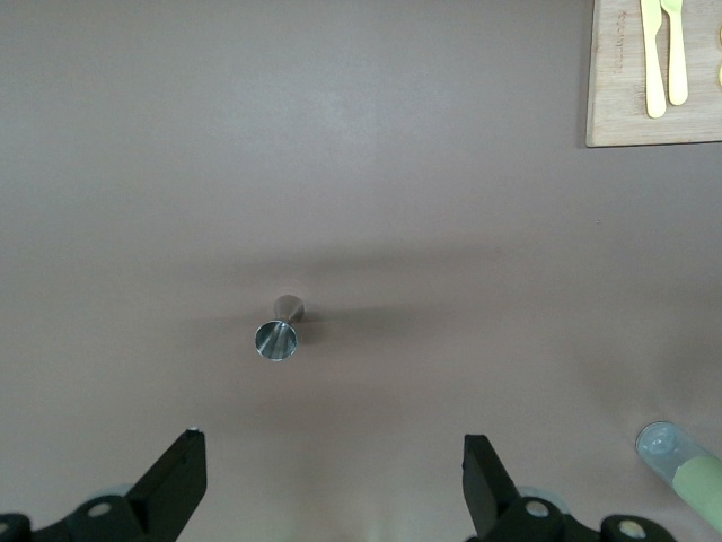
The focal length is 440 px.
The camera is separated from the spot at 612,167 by 56.8 centimetres.
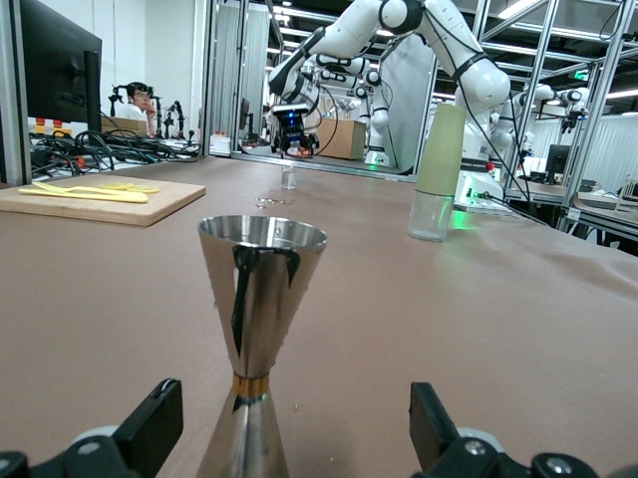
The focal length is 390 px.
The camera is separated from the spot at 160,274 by 38.6 centimetres.
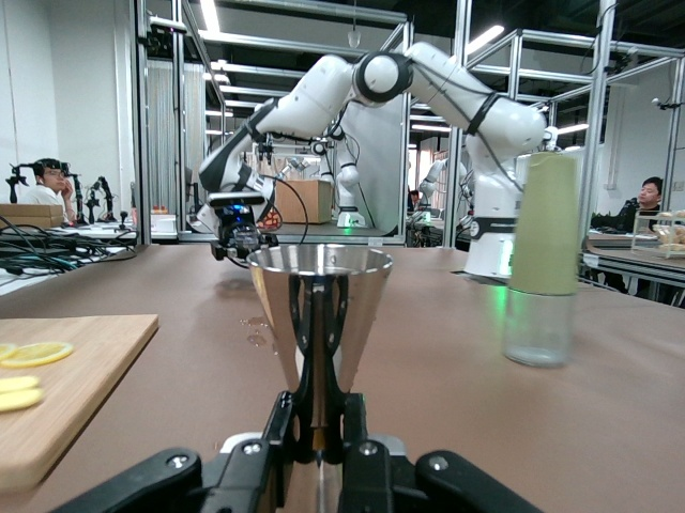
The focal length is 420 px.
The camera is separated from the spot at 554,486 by 26.1 centimetres.
